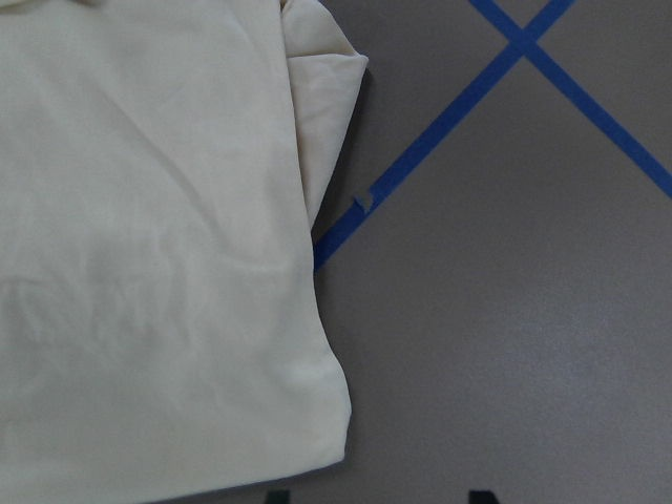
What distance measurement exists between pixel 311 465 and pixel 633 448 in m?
0.17

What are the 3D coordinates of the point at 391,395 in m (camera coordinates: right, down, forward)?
(0.027, 0.072, 0.243)

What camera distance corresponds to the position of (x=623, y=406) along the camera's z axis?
0.823 feet

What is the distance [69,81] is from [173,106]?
0.171ft

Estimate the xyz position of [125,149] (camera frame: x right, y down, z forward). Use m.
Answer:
(-0.104, -0.050, 0.238)

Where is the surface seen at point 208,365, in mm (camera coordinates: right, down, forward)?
(-61, 55, 231)

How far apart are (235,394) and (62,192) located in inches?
5.10

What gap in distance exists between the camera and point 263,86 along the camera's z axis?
0.804 feet

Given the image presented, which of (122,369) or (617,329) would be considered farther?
(617,329)

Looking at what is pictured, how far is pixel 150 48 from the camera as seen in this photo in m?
0.24

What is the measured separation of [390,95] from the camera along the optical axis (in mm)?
254

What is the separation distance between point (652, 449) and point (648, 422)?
0.046 ft

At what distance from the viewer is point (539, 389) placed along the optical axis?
0.25 m

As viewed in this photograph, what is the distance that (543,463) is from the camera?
246mm

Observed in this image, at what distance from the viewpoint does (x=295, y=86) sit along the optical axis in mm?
249

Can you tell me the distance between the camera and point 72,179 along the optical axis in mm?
238

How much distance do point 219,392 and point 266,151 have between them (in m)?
0.12

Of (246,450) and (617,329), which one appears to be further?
(617,329)

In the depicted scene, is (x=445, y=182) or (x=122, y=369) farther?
(x=445, y=182)

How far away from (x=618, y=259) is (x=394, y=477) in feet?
0.53

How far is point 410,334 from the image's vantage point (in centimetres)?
24.6
